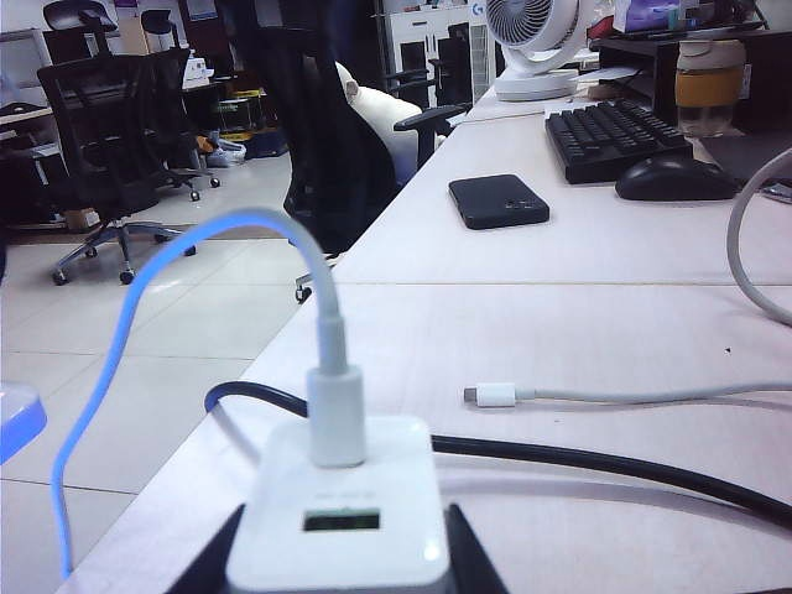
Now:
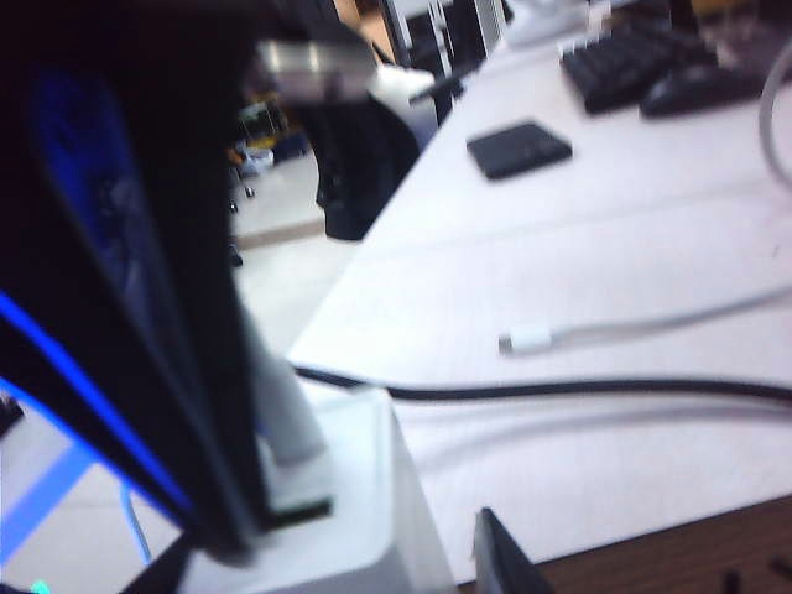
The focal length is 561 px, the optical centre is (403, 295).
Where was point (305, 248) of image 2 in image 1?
[262, 247]
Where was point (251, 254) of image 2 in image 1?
[205, 244]
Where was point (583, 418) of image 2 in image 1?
[538, 483]
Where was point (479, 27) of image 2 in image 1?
[470, 70]
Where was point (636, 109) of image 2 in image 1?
[613, 187]
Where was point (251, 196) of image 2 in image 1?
[216, 186]
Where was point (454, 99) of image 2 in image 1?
[438, 137]
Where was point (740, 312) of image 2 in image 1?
[692, 403]
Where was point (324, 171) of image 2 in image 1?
[298, 177]
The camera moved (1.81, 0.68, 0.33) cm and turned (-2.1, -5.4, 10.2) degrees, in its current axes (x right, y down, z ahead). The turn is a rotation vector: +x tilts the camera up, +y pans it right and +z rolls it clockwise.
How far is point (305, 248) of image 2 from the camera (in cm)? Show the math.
Match in image 1: (262, 247)
Lens distortion: small
Without the rotation = (262, 247) rotated by (2.1, 5.4, -10.2) degrees = (309, 248)
Parallax in x = 309 − 305 = 4 px, too small to triangulate
Estimated depth ≈ 289.1 cm
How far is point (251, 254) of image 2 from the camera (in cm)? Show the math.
Match in image 1: (205, 244)
Lens distortion: small
Without the rotation = (205, 244) rotated by (2.1, 5.4, -10.2) degrees = (255, 255)
Parallax in x = 255 − 251 = 4 px, too small to triangulate
Estimated depth ≈ 307.9 cm
